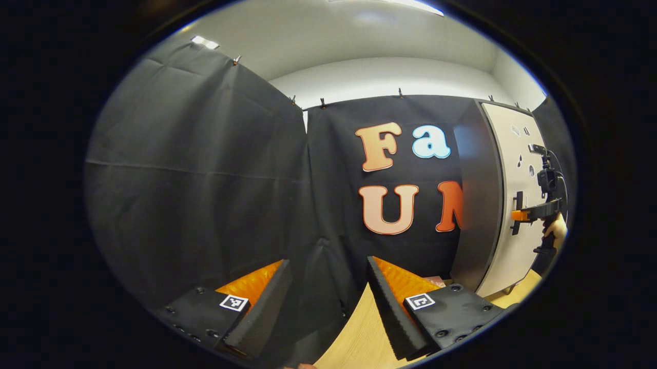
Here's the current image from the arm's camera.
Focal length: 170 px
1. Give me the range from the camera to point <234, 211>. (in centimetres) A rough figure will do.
47
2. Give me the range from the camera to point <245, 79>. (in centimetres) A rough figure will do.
50
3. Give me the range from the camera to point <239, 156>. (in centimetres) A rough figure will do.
52
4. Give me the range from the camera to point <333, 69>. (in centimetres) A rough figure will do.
164
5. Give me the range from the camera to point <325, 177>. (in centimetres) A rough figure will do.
104
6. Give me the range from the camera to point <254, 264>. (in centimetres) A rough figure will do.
50
